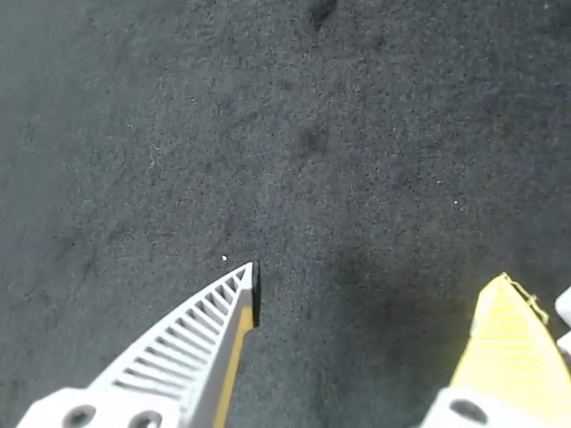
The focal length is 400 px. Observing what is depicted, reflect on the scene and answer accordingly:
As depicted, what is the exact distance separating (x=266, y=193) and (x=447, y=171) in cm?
7.1

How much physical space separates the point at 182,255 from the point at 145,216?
29 millimetres

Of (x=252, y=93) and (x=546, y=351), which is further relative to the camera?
(x=252, y=93)

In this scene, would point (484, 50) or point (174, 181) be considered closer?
point (484, 50)

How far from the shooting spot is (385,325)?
14.4 centimetres

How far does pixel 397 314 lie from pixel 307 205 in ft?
0.176

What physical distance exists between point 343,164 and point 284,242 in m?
0.040

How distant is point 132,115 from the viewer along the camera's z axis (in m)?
0.210

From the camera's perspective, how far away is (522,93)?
148 millimetres

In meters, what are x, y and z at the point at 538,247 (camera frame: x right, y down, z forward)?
(0.086, 0.013, 0.134)

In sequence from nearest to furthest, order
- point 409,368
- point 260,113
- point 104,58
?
point 409,368, point 260,113, point 104,58

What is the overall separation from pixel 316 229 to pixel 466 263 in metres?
0.055

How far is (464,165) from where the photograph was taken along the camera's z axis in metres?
0.148

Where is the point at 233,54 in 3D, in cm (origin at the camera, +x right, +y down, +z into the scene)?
(-2.1, -7.5, 19.7)

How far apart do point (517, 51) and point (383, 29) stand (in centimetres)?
5.2

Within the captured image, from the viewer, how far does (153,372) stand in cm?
8.5

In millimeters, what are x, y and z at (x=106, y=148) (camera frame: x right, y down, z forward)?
(-88, -31, 211)

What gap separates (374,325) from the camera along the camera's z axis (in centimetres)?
14.6

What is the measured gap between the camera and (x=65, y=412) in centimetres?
7.1

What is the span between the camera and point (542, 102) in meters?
0.144

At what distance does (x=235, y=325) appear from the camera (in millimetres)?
106

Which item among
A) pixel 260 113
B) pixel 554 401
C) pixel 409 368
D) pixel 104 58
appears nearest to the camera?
pixel 554 401

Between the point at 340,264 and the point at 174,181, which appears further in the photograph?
the point at 174,181
